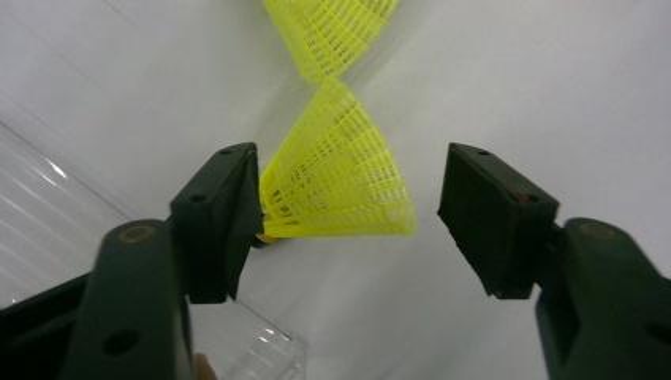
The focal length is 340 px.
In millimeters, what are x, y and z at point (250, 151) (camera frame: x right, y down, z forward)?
(-26, -12, 105)

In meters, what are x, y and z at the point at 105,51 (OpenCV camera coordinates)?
(-0.098, -0.059, 0.145)

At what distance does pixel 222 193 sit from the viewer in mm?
81

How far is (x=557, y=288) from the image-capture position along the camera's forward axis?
0.235 ft

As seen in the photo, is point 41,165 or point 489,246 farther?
point 41,165

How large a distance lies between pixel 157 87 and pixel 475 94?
0.14 m

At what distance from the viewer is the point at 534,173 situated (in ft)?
0.54

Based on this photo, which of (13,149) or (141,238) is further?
(13,149)

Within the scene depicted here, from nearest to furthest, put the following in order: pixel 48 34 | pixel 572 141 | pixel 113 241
pixel 113 241 → pixel 48 34 → pixel 572 141

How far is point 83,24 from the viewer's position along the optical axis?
14.2 centimetres

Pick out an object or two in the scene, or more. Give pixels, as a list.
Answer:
- clear box [48,206]
- yellow mesh [341,174]

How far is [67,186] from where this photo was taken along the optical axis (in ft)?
0.51

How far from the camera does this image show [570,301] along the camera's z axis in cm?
6.9

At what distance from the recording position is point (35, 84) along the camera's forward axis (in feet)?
0.48

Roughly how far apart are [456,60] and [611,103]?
0.256ft

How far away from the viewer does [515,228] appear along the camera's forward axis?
7.6 centimetres

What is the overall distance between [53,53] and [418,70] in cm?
15.6
